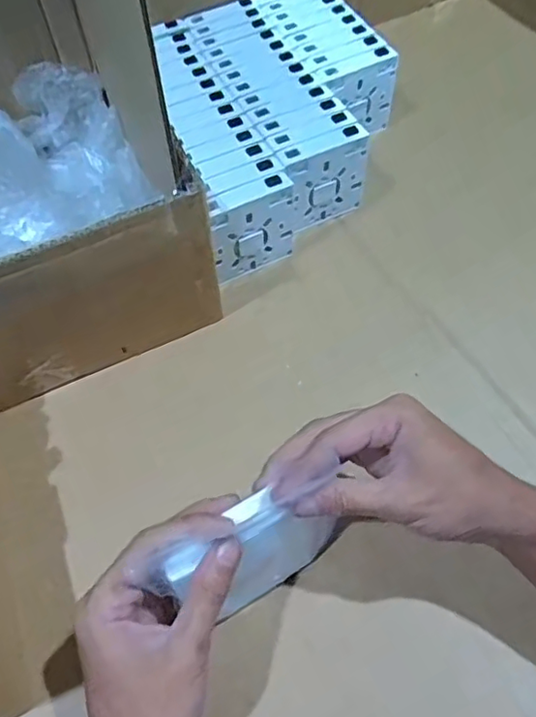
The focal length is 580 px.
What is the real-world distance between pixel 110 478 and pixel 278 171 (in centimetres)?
28.2

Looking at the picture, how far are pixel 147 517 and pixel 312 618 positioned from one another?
5.55 inches

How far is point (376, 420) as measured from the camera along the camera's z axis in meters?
0.334

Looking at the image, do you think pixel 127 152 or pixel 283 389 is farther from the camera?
pixel 127 152

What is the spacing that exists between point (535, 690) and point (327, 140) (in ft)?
1.425

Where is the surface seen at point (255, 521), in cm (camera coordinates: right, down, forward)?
(-0.7, 9.0, 32.4)

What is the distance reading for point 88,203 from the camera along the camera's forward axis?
0.486 meters

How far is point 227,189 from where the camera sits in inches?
18.94

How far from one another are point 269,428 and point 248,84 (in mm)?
330

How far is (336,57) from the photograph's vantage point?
0.571 m

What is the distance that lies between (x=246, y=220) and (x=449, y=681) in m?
0.364

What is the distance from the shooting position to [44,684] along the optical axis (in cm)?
36.7

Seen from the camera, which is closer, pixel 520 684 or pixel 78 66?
pixel 520 684

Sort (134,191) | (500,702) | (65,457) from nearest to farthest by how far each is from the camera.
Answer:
(500,702)
(65,457)
(134,191)

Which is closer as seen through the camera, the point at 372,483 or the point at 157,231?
the point at 372,483

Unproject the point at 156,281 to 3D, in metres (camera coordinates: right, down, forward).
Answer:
(-0.085, -0.058, 0.442)

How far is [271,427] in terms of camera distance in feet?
1.521

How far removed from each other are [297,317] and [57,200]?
22.2cm

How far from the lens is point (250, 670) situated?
38.1 centimetres

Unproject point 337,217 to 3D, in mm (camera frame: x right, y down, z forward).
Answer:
(68, -140, 578)

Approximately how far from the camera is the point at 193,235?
413 mm

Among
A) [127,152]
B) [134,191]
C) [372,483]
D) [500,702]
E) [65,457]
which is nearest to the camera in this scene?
[372,483]

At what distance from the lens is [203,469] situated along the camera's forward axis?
459mm
